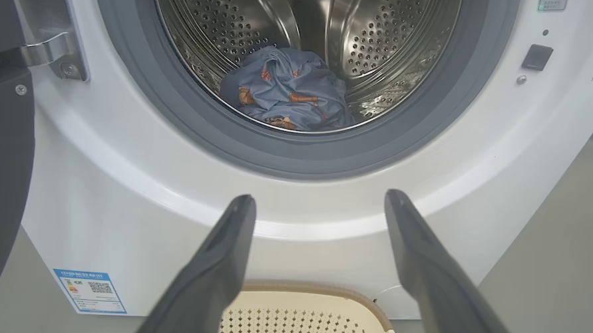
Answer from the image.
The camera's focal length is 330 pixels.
Q1. Please tell me the depth of the steel drum at (316, 10) as seen from the camera. Measure in cm.
A1. 52 cm.

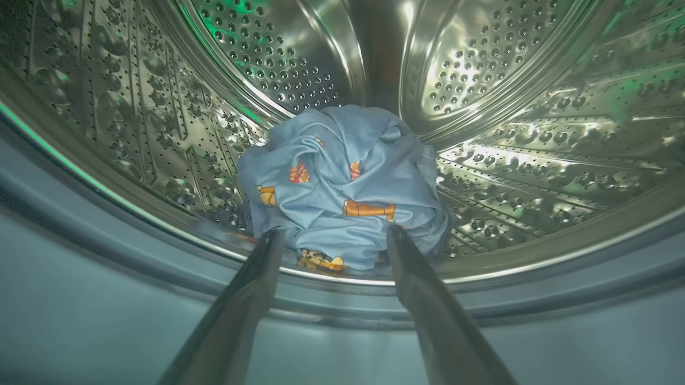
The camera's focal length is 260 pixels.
Q2. Please tell me the depth of the surface at (314, 195) as seen from the camera. Measure in cm.
A2. 19 cm.

